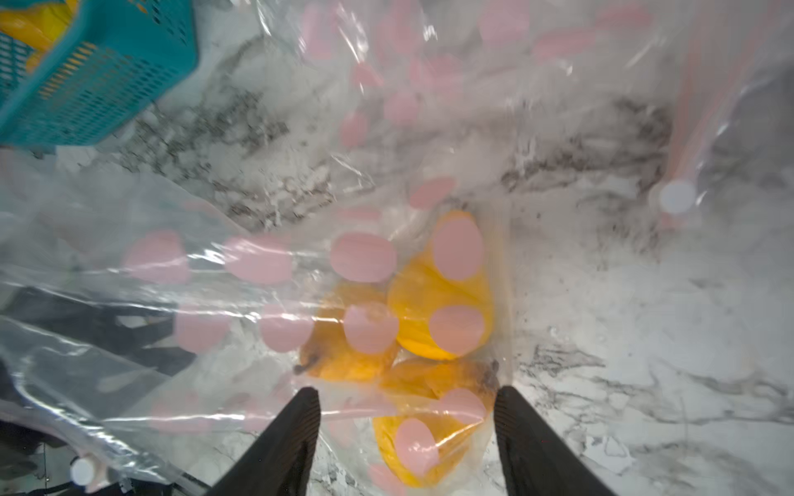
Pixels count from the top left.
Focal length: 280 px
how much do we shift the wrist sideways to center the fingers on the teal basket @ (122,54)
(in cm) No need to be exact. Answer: Should be 27 centimeters to the left.
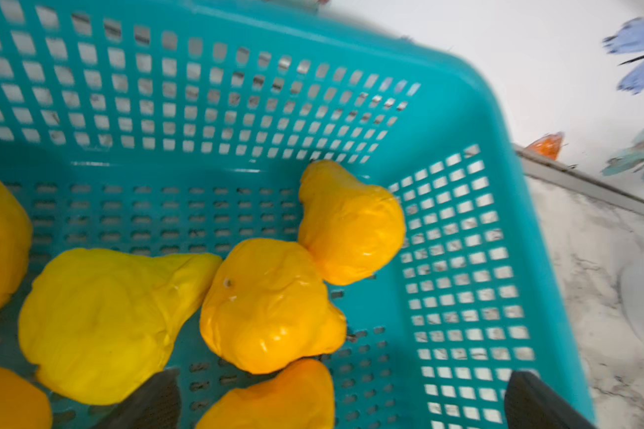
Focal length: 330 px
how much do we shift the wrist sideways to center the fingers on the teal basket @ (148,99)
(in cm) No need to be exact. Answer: Should be 10 centimeters to the left.
